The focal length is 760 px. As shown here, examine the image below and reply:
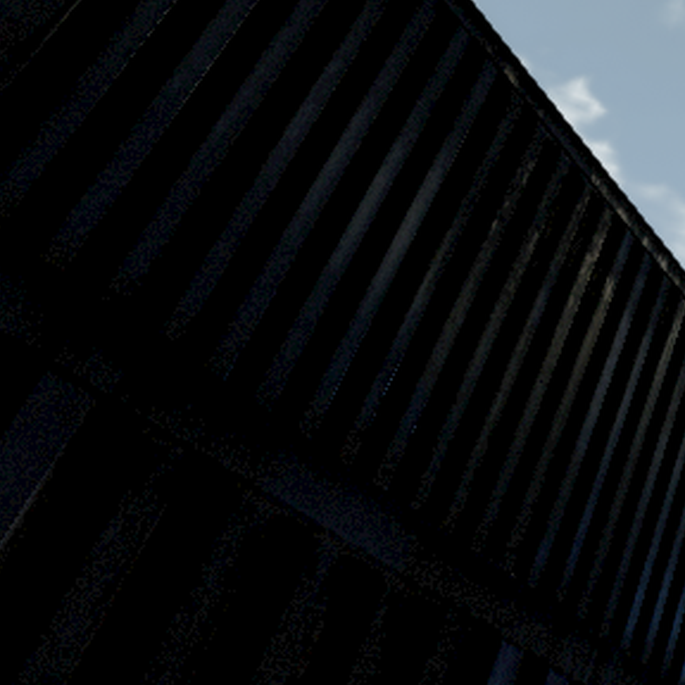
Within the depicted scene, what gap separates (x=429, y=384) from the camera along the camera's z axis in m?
4.40

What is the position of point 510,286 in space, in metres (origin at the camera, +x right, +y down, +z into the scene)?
(1.07, -0.38, 4.77)

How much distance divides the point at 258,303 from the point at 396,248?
0.92 metres

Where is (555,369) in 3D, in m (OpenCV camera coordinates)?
(1.43, 0.14, 5.11)

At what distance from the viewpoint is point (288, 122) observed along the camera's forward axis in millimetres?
3718

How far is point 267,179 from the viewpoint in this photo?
12.0 feet

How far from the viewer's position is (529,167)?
15.8 ft

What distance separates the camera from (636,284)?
5601 mm

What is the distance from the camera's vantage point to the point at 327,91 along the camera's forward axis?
3840mm

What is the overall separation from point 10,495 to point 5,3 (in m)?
2.09

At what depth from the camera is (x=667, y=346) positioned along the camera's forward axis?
588 centimetres

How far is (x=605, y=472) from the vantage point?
5.45 metres

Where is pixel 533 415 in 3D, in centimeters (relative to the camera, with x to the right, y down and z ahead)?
(124, 43, 496)

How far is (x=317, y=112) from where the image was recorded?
12.5 feet
